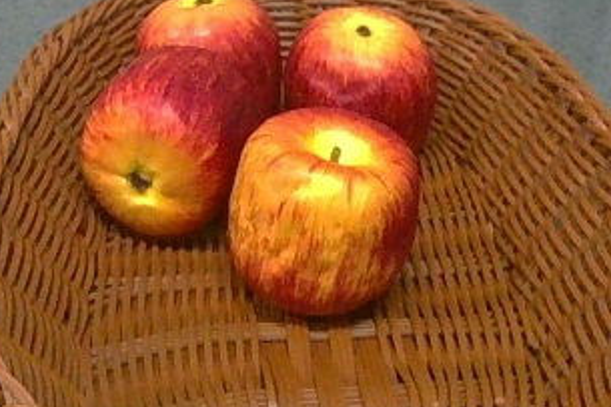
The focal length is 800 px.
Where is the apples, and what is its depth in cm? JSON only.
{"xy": [325, 209], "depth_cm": 25.5}
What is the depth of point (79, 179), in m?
0.33
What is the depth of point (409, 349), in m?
0.28
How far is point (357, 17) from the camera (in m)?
0.36
